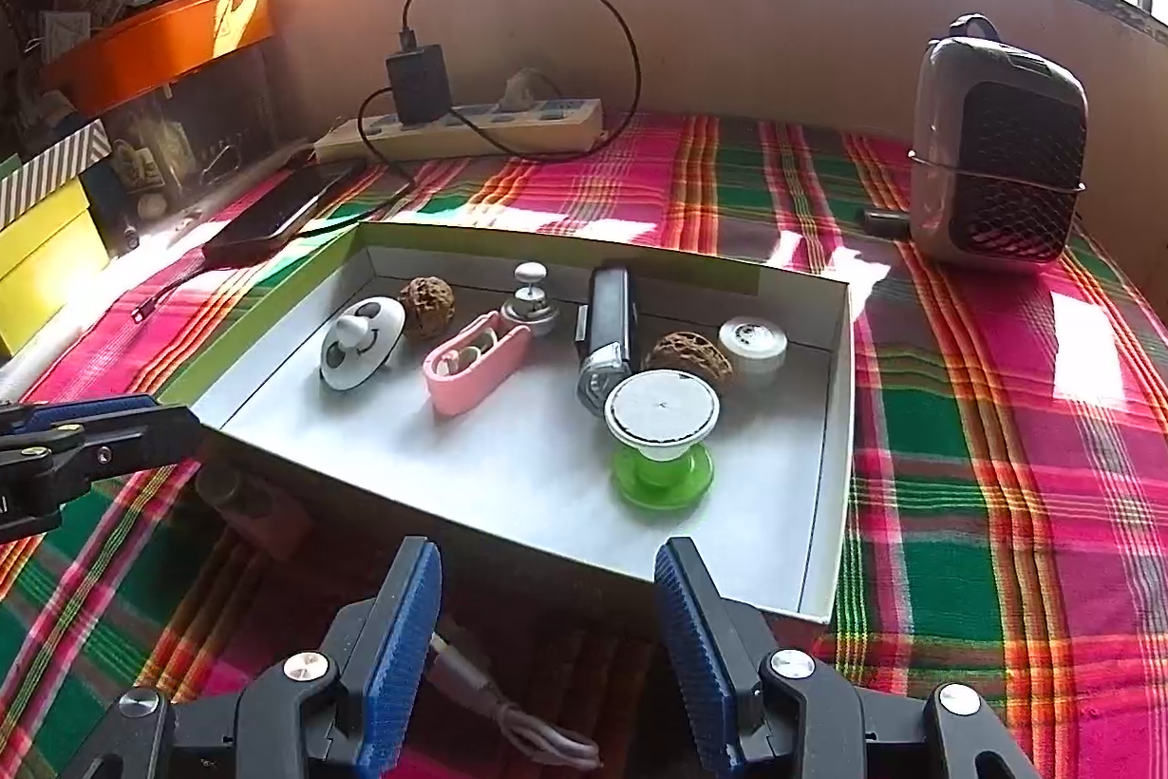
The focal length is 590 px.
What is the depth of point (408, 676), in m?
0.09
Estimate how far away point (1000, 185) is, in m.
0.22
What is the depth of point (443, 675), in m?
0.14
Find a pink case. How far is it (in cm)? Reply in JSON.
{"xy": [453, 392], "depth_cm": 21.7}
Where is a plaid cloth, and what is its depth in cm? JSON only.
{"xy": [991, 409], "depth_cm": 19.3}
